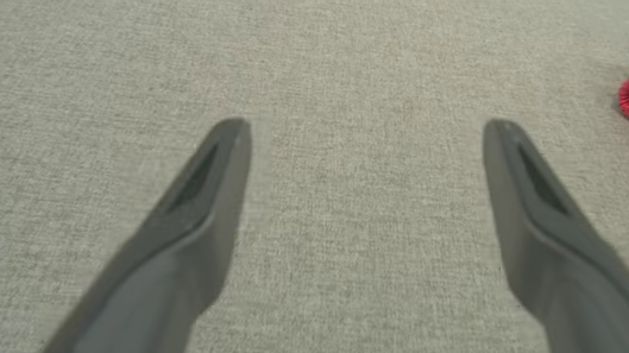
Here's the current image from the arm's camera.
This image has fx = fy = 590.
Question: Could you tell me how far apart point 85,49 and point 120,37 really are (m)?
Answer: 0.017

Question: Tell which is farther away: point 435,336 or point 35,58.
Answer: point 35,58

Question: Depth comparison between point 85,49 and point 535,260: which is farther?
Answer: point 85,49

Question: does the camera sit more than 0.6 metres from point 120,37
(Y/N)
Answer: N.

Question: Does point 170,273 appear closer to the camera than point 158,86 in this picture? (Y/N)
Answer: Y.

